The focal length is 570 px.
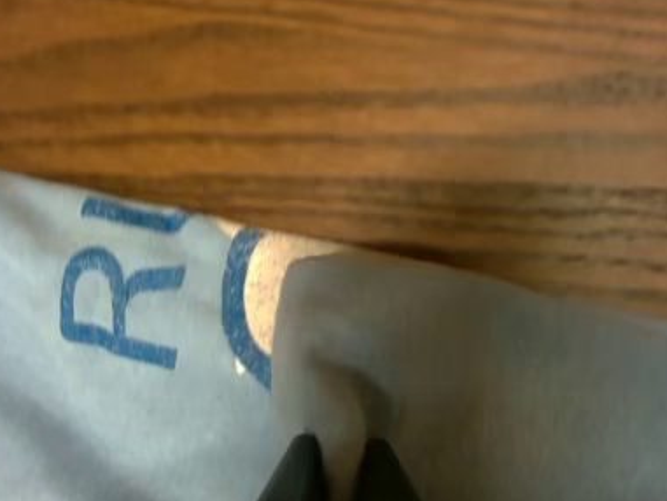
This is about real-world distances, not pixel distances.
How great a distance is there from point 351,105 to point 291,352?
61 millimetres

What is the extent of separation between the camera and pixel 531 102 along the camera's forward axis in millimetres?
129

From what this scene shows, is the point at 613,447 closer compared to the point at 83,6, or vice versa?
the point at 613,447

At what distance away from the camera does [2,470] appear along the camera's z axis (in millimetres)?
156

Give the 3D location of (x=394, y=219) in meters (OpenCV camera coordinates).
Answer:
(0.015, -0.007, 0.136)

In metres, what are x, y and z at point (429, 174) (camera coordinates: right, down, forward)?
(0.023, -0.018, 0.134)

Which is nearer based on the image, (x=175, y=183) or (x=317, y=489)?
(x=317, y=489)

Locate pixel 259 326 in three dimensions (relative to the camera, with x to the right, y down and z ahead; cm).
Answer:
(-1.8, 1.8, 13.6)

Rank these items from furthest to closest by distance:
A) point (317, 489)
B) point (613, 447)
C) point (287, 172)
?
1. point (287, 172)
2. point (613, 447)
3. point (317, 489)

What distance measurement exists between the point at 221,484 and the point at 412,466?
4.9cm

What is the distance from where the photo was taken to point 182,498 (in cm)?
14.4

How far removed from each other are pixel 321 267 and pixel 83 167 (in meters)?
0.07

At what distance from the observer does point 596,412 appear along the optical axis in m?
0.12

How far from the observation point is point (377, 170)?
0.450ft

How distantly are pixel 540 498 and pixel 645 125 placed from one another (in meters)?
0.08

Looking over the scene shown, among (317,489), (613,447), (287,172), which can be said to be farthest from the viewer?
(287,172)

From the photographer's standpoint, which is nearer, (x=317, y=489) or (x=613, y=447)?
(x=317, y=489)

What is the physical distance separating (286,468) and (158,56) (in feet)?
0.39

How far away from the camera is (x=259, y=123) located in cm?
14.5

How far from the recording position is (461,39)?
13.3 centimetres

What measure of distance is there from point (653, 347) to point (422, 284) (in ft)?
0.17

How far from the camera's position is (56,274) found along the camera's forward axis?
0.486 feet

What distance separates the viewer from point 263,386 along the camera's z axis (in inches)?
5.37
